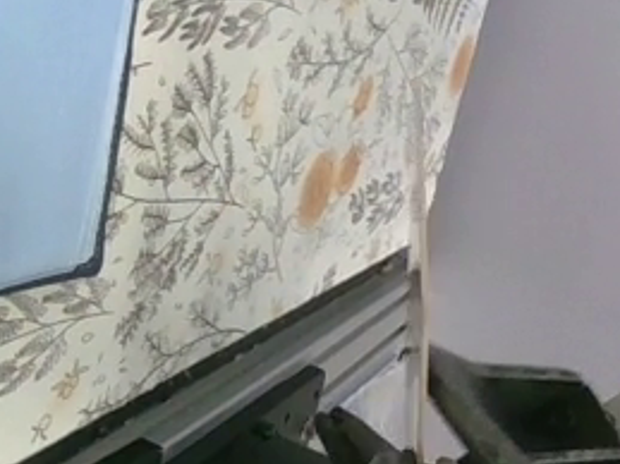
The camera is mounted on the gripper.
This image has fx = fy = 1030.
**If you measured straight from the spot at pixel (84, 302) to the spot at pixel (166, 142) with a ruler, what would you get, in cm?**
6.0 centimeters.

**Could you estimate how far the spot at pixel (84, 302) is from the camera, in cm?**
34.0 centimeters.

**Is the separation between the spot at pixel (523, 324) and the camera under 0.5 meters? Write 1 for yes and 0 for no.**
0

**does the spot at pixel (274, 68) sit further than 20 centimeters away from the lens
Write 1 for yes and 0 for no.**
1

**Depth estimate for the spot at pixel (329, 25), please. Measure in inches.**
17.9 inches.

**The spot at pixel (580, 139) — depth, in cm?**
70.6 centimeters.

